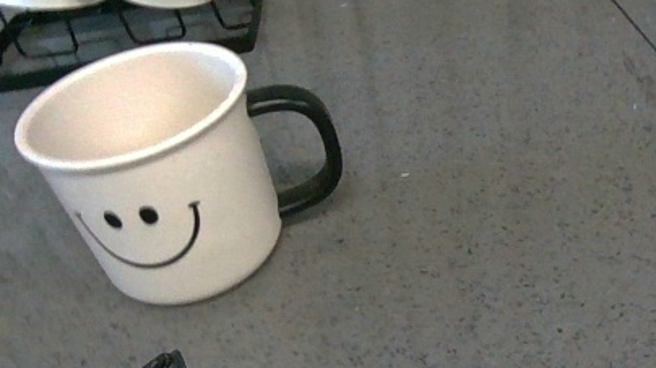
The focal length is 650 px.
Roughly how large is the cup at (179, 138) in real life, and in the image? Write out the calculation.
Physical size: about 11.4 cm
Edges: (119, 54), (265, 260)
Apparent size = sqrt((265 - 119)^2 + (260 - 54)^2) = 252 px
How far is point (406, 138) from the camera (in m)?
0.364
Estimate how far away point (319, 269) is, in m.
0.295
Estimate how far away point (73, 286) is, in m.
0.305
